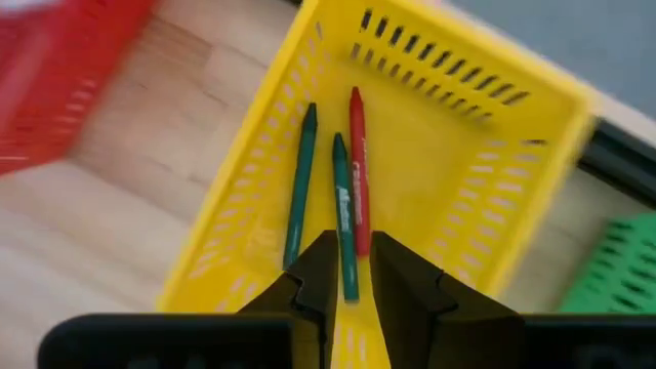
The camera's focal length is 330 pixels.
<question>Is the red crayon at (358, 164) sitting within 0.79 inches of the gripper's centerline?</question>
<answer>Yes.</answer>
<question>Relative to the yellow bin at (451, 164), is the gripper positioned on the left or the right in this image?</question>
<answer>Left.</answer>
